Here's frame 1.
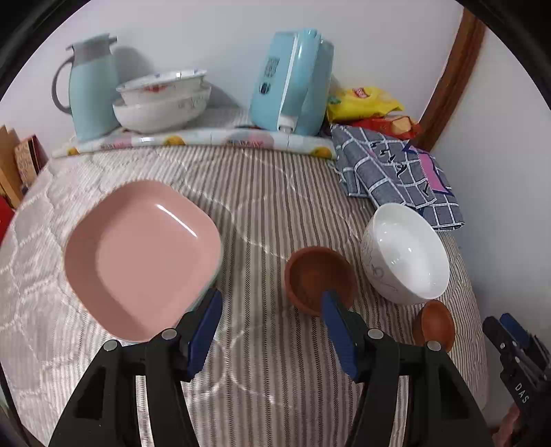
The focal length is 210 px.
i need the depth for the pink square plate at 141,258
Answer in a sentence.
The pink square plate at 141,258 is at a depth of 6.9 inches.
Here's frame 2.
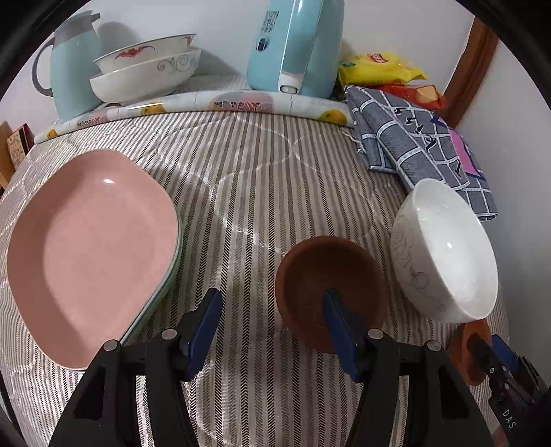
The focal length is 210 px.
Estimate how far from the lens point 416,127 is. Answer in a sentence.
In camera coordinates, point 416,127 has a depth of 8.4 inches.
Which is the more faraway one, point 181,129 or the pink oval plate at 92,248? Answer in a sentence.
Looking at point 181,129 and the pink oval plate at 92,248, the one further back is point 181,129.
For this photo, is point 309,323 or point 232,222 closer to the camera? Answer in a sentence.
Between point 232,222 and point 309,323, the nearer to the camera turns out to be point 309,323.
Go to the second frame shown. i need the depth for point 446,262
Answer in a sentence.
Point 446,262 is at a depth of 5.8 inches.
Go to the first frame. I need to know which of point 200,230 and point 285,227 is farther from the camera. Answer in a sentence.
Seen from the camera, of point 200,230 and point 285,227 the further one is point 285,227.
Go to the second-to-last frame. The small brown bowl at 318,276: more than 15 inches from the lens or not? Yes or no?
No.
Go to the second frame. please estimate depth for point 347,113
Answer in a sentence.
From the look of it, point 347,113 is 9.2 inches from the camera.
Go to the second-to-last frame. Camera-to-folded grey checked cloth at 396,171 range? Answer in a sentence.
The estimated depth of the folded grey checked cloth at 396,171 from the camera is 11.9 inches.
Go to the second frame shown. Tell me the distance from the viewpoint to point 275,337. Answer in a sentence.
Relative to the camera, point 275,337 sits at a depth of 4.8 inches.
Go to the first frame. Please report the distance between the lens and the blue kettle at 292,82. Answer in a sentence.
The camera sees the blue kettle at 292,82 at a depth of 8.9 inches.
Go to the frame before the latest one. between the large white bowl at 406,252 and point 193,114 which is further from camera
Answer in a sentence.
Depth comparison of the large white bowl at 406,252 and point 193,114: the farther is point 193,114.
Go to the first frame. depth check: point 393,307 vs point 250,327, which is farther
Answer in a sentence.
Between point 250,327 and point 393,307, the one that lies farther from the camera is point 393,307.
